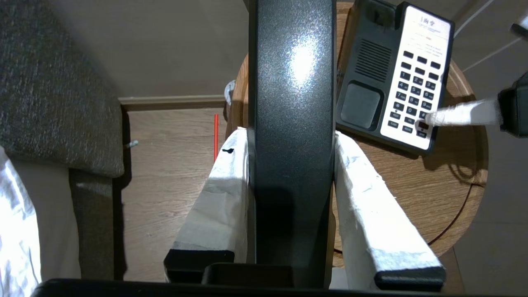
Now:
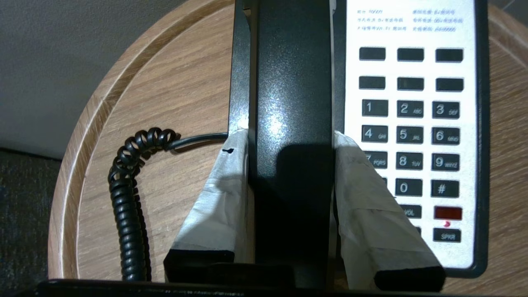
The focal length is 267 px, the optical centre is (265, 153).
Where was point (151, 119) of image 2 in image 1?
hidden
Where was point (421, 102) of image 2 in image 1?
[422, 79]
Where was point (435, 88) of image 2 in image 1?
[428, 75]
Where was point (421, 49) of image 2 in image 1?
[426, 59]
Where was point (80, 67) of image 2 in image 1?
[195, 17]
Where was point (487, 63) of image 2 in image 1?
[447, 73]
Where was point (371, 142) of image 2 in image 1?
[400, 88]
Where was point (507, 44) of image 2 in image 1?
[453, 76]
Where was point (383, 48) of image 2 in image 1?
[412, 54]
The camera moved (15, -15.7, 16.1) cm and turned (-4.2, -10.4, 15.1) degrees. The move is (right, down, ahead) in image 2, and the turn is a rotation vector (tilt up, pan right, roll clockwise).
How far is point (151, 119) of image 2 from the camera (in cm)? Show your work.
Same point in image 1: hidden, so can't triangulate
Estimated depth ≈ 20.4 cm
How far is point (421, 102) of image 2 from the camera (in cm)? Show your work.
Same point in image 1: (422, 79)
Lens distortion: small
With the camera's turn undone = (422, 79) rotated by (4.2, 10.4, -15.1) degrees = (468, -6)
Shift in y = -6 - 102 = -108 px
Pixels from centre = -6 - 153 = -159 px
Depth = (focal length * move down - pixels from centre * move ahead) / shift = (267 * (-15.7) - (-159) * 16.1) / (-108) = (-4191.9 - (-2559.9)) / (-108) = -1632 / (-108) = 15.1 cm
